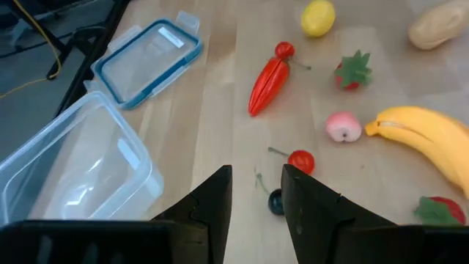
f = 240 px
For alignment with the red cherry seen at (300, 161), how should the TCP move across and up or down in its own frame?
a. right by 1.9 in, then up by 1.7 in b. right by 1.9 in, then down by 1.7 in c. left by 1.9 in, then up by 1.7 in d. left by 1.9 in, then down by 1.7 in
b
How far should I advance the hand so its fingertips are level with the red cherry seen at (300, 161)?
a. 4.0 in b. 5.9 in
a
